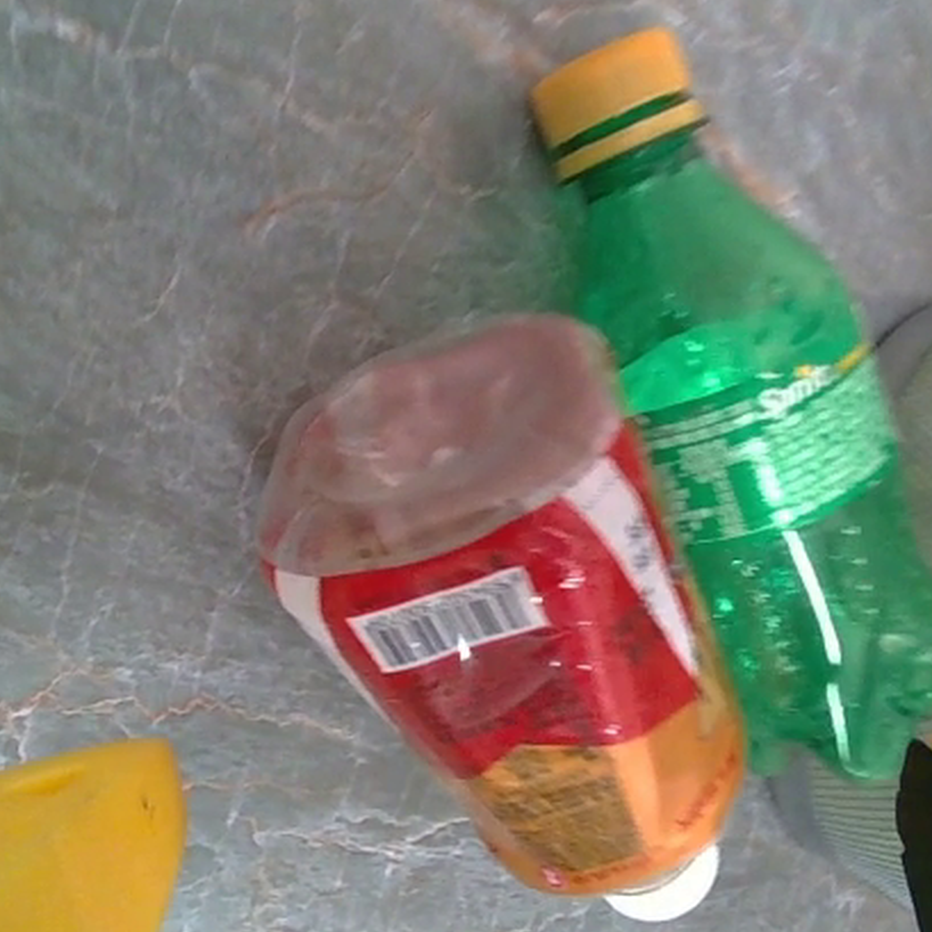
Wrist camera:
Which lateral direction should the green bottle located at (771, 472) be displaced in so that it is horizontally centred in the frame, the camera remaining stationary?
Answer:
Left
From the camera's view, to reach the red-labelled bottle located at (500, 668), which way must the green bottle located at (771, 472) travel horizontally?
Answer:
Left
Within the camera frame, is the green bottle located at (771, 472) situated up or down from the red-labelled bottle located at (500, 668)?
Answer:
Up
